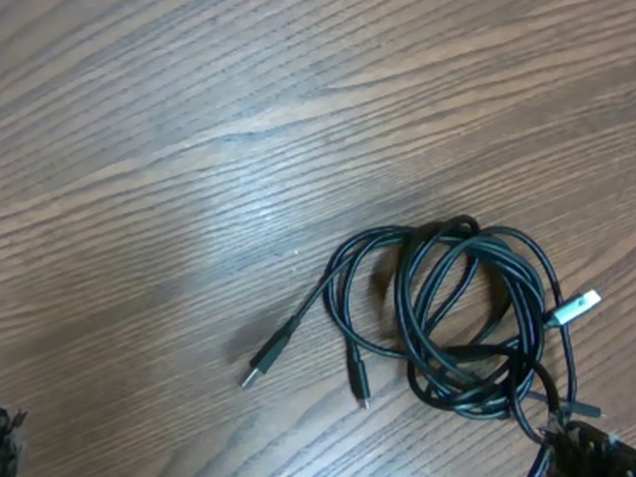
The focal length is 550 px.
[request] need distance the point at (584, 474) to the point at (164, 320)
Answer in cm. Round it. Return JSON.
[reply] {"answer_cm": 26}
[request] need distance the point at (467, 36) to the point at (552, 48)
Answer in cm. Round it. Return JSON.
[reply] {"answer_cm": 6}
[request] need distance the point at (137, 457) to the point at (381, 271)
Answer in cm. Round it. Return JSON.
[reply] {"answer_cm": 18}
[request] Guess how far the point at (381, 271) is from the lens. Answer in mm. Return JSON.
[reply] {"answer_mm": 341}
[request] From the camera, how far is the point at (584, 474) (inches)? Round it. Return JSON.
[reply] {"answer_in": 3}
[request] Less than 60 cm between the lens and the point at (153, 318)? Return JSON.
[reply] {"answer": true}
